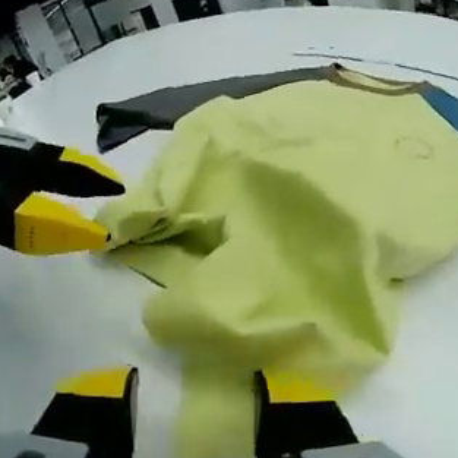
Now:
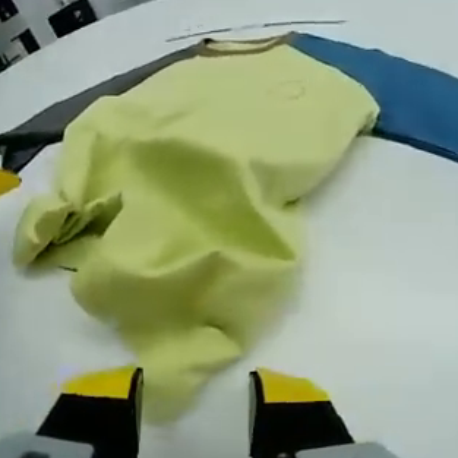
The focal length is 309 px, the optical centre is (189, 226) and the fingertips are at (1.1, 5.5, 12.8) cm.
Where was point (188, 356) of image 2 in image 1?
[242, 417]
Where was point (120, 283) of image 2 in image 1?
[201, 327]
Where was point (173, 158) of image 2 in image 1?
[287, 192]
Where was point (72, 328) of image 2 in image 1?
[129, 343]
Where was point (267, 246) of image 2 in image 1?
[364, 330]
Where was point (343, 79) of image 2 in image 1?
out of view
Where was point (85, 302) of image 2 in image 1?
[154, 329]
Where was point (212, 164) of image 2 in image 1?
[328, 213]
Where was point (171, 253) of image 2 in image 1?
[265, 310]
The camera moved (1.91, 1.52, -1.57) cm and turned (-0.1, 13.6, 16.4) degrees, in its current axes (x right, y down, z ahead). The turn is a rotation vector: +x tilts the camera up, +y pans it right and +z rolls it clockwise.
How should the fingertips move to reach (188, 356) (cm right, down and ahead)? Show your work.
Same point in image 1: (242, 417)
Lens distortion: too large to triangulate
Estimated depth ≈ 12.9 cm
Right of the camera ≈ -0.1 cm
Down from the camera ≈ 5.8 cm
Offset = (right, down, depth) - fingertips = (-0.1, 5.8, 12.9) - (1.1, 5.5, 12.8) = (-1.2, 0.3, 0.1) cm
Between the fingers? yes
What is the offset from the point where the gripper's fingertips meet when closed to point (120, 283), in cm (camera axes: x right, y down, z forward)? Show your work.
Same point in image 1: (201, 327)
Lens distortion: small
Corrected for the turn = (201, 327) rotated by (0.1, -13.6, -16.4) degrees = (156, 330)
Parallax in y = 330 - 283 = 47 px
Pixels from centre = 330 - 226 = 104 px
Depth = (focal length * move down - pixels from centre * move ahead) / parallax = (309 * 1.52 - 104 * (-1.57)) / 47 = (469.68 - (-163.28)) / 47 = 632.96 / 47 = 13.5 cm
Right of the camera = (x - centre x) * depth / focal length = (120 - 189) * 13.5 / 309 = -3.0 cm
Down from the camera = (y - centre y) * depth / focal length = (283 - 226) * 13.5 / 309 = 2.5 cm
Offset = (right, down, depth) - fingertips = (-3.0, 2.5, 13.5) - (1.1, 5.5, 12.8) = (-4.1, -3.0, 0.7) cm
Between the fingers? no
